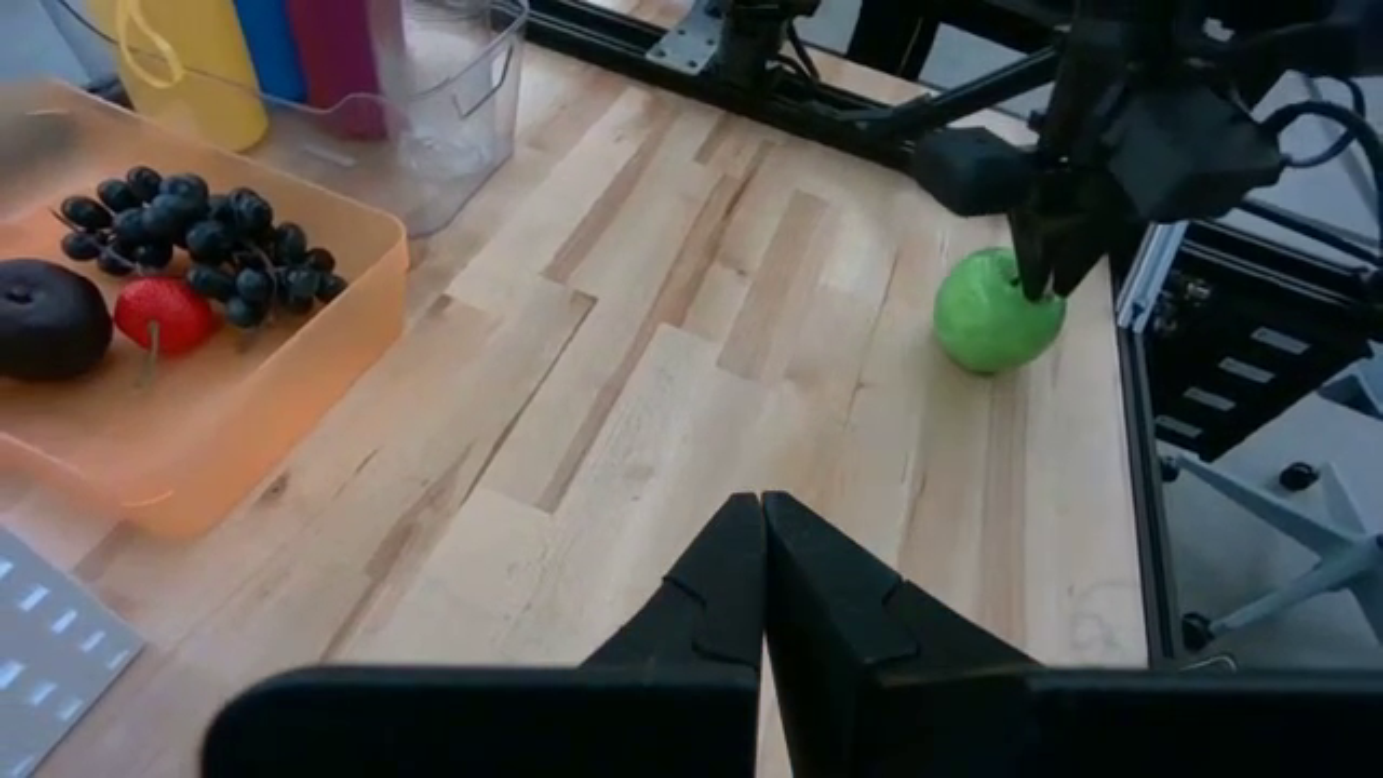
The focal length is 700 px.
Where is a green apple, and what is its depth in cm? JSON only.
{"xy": [997, 310], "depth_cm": 43.4}
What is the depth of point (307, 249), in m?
0.40
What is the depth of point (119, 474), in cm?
32.7
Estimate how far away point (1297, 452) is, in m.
1.71
